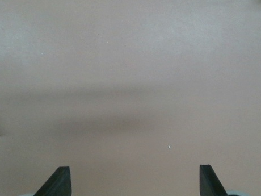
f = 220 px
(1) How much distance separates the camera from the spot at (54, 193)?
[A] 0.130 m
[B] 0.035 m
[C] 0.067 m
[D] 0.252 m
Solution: A
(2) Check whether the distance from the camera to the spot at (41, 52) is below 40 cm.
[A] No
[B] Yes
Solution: A
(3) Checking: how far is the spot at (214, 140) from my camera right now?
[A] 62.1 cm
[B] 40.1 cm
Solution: A
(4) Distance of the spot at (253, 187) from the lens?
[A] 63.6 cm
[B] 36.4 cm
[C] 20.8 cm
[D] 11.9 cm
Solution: A
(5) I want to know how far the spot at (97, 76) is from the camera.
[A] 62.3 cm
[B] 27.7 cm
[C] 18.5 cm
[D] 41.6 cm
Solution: A
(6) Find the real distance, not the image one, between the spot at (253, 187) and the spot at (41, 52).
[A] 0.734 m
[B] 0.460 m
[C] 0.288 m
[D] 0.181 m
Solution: A
